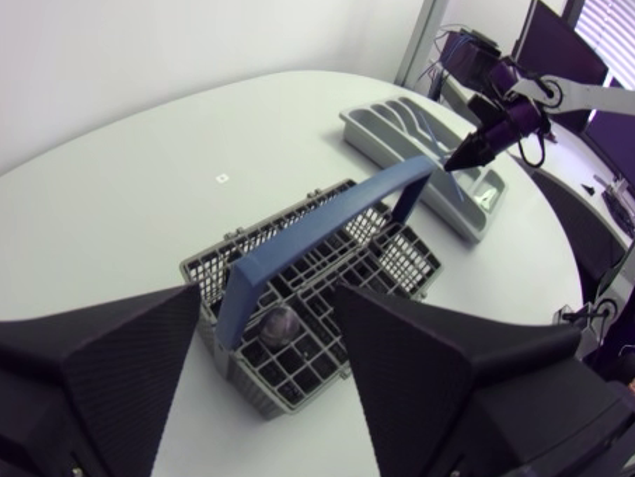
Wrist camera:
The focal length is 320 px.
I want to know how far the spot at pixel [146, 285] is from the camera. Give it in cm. 33.5 centimeters
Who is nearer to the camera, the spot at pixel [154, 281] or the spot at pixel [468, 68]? The spot at pixel [154, 281]
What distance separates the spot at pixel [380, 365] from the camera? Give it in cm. 7.4 centimeters
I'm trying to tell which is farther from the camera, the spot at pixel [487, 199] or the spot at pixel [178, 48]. The spot at pixel [487, 199]
